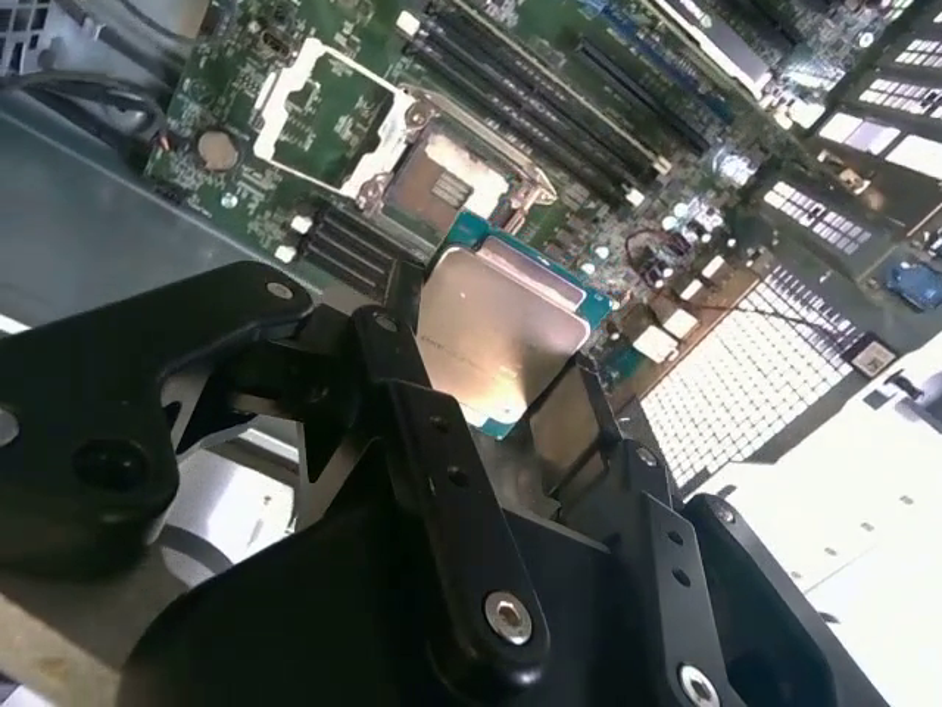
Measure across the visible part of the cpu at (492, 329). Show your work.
Real size ≈ 4.0 cm
Endpoints: (424, 286), (557, 371)
Apparent size = √((557 - 424)² + (371 - 286)²) = 158 px
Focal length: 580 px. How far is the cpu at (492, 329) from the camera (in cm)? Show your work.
Depth = focal length × real size / apparent size = 580 × 4.0 / 158 = 14.7 cm
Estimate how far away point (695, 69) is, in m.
0.28
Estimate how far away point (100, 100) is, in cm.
30.7
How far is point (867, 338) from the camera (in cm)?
23.6
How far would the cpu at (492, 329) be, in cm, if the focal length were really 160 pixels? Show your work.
Depth = focal length × real size / apparent size = 160 × 4.0 / 158 = 4.1 cm
